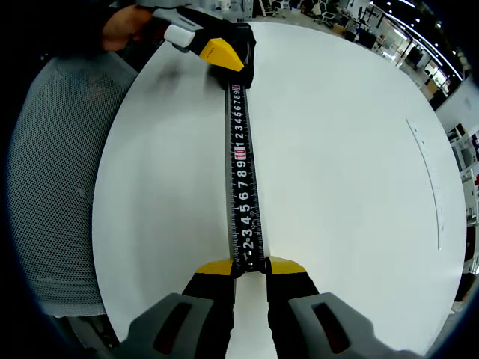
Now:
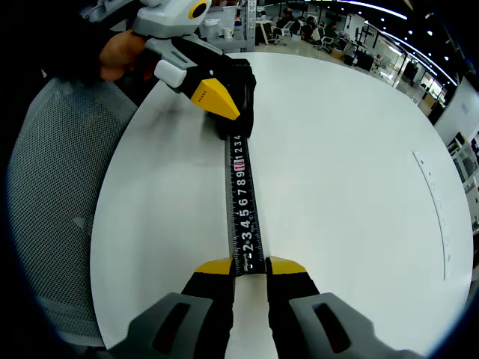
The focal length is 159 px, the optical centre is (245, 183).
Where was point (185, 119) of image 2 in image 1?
[187, 79]
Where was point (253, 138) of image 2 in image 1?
[252, 92]
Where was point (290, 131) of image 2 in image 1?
[288, 88]
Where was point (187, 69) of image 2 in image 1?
[195, 31]
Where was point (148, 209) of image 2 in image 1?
[152, 158]
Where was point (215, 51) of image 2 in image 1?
[216, 17]
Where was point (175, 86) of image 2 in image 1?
[184, 45]
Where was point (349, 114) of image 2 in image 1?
[347, 80]
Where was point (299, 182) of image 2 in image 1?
[296, 131]
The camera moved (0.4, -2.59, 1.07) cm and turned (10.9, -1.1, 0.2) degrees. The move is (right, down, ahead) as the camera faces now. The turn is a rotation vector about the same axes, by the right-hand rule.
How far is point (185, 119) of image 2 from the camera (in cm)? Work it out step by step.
Same point in image 1: (187, 79)
Lens distortion: too large to triangulate
Depth by eye: about 21.4 cm
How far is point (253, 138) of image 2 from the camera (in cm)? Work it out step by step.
Same point in image 1: (252, 92)
Lens distortion: too large to triangulate
Depth by eye: about 19.0 cm
